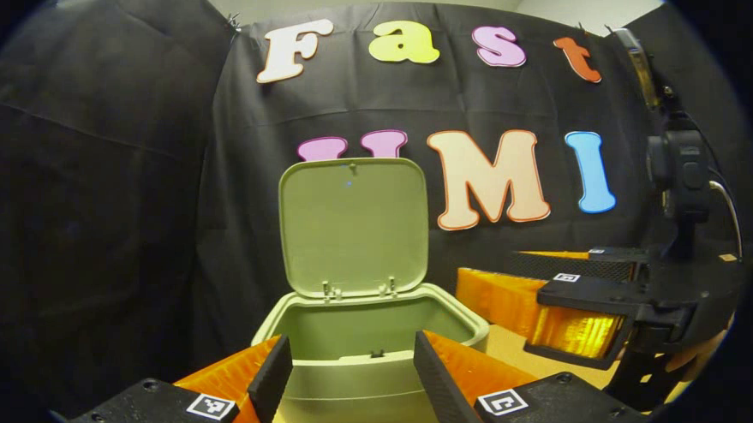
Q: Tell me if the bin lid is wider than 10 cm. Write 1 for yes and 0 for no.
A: 1
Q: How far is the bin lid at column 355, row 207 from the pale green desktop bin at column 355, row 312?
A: Somewhere around 16.4 cm.
